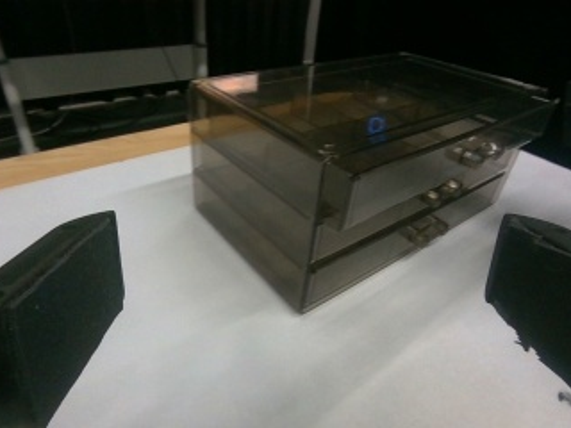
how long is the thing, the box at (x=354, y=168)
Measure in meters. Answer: Estimated 0.262m.
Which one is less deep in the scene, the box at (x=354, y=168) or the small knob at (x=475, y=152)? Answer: The box is in front.
